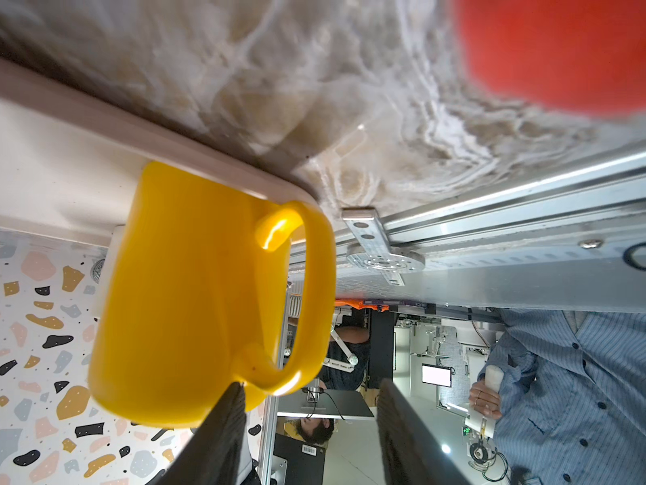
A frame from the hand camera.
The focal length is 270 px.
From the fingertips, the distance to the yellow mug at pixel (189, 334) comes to 48 millimetres.
